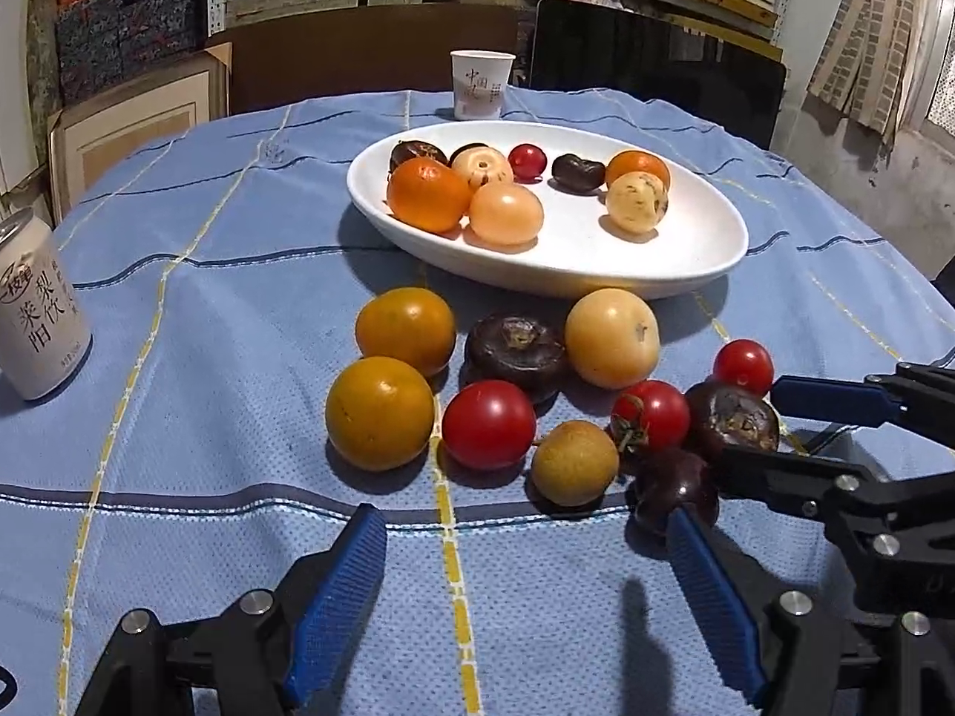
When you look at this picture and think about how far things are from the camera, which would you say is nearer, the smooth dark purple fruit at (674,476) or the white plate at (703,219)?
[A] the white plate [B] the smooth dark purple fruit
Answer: B
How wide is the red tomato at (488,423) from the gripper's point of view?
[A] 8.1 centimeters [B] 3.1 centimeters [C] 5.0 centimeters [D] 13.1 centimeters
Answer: B
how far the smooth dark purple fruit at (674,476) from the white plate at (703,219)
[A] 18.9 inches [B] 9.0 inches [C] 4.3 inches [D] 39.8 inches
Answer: B
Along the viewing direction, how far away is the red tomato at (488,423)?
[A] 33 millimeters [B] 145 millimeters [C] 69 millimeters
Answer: B
